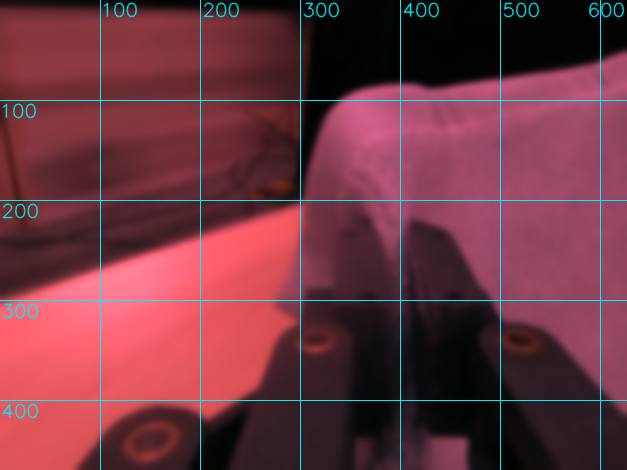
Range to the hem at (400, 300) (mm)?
100 mm from the camera.
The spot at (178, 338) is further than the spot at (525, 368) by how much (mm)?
The gap is 326 mm.
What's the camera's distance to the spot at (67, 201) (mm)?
The spot at (67, 201) sits about 1613 mm away.
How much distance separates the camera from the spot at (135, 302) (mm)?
416 mm, roughly.
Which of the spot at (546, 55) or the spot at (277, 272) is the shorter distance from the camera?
It's the spot at (277, 272).
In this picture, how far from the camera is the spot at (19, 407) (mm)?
It's roughly 326 mm from the lens.
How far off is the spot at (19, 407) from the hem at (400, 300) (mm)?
~320 mm
